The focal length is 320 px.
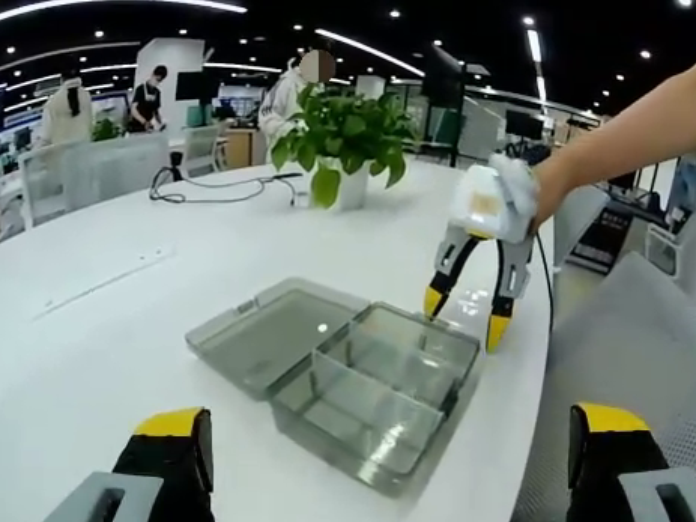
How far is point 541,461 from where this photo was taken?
0.189 m

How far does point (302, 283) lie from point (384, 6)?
471.4 centimetres

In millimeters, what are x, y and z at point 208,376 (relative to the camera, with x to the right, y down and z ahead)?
(-135, 106, 264)

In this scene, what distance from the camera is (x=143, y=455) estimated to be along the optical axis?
0.063 m

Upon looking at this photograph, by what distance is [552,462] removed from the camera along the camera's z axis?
181mm

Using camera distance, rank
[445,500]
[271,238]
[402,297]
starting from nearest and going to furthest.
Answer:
[445,500] → [402,297] → [271,238]

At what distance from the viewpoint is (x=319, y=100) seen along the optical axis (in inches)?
26.85

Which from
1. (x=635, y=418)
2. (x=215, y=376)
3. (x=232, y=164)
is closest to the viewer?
(x=635, y=418)

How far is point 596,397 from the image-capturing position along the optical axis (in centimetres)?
19.7

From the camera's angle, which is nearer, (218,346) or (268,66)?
(218,346)

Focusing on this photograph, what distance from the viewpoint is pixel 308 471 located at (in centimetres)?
19.0

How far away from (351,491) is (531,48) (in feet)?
17.675

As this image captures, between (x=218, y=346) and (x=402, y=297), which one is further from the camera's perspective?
(x=402, y=297)

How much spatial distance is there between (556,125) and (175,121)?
593.1 centimetres

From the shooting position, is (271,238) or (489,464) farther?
(271,238)

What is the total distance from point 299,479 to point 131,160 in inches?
46.51

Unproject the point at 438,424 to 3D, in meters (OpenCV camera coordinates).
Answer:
(0.058, 0.109, 0.185)

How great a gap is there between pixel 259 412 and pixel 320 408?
53 millimetres

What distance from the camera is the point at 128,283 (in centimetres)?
39.4

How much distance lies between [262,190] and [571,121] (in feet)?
19.248

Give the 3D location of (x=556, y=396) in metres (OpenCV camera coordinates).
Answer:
(0.207, 0.137, 0.247)

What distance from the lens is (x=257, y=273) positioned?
0.452m

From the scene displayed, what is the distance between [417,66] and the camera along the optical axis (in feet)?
15.942
